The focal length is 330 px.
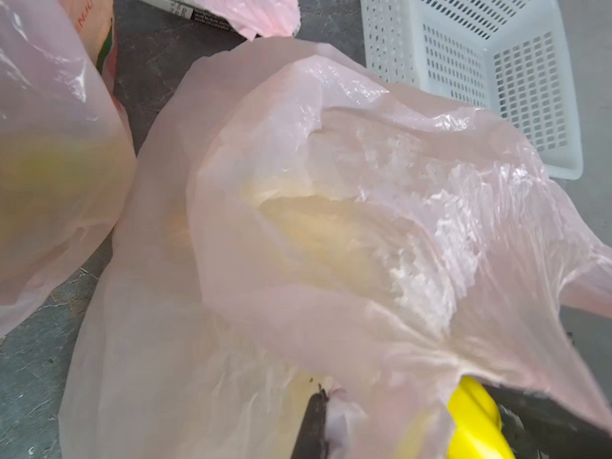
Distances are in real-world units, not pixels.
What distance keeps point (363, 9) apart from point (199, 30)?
0.655 feet

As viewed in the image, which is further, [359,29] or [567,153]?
[567,153]

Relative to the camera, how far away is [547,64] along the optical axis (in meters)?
0.46

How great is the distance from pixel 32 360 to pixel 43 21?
18.2cm

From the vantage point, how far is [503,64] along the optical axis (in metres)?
0.51

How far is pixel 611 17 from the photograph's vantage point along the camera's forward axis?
1.500 feet

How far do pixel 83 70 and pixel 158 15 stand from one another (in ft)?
0.56

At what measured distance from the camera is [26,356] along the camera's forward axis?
8.13 inches

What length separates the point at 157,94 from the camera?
0.26 meters

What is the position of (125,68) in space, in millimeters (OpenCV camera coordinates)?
(-130, -110, 249)

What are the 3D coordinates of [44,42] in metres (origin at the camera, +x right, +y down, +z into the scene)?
(-0.087, -0.059, 0.117)

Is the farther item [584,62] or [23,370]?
[584,62]

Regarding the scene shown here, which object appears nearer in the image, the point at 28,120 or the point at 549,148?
the point at 28,120

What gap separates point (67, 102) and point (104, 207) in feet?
0.17

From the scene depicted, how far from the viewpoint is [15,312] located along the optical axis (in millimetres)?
172

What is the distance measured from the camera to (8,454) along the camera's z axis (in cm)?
19.8

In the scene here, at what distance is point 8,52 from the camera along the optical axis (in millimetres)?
111

